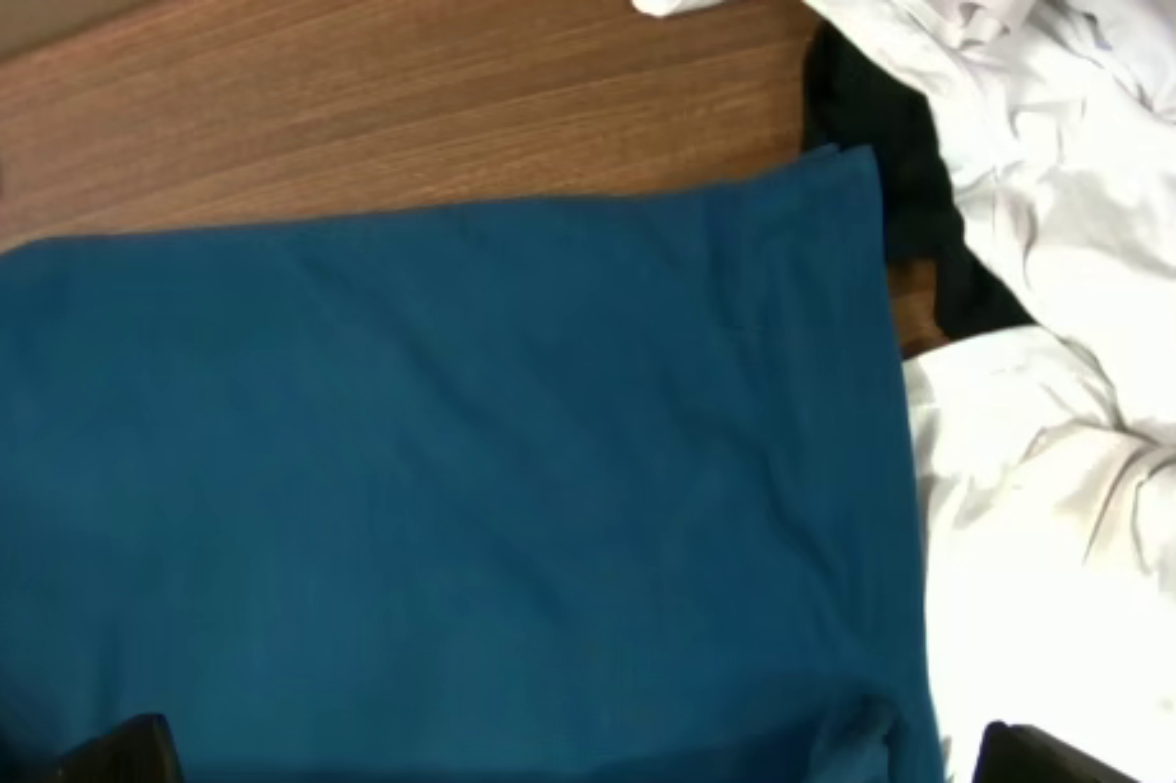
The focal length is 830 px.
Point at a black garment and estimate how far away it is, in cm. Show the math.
Location: (866, 110)
Endpoints: (808, 49), (1014, 325)
Size in pixels = sqrt((1014 - 808)**2 + (325 - 49)**2) = 344 px
Real size ~ 14.1 cm
Distance = focal length * real size / size in pixels = 830 * 14.1 / 344 = 34.0 cm
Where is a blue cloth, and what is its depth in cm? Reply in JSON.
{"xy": [411, 493], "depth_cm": 36.4}
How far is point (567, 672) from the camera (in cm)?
34.2
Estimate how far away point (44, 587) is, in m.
0.390
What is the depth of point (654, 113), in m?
0.363
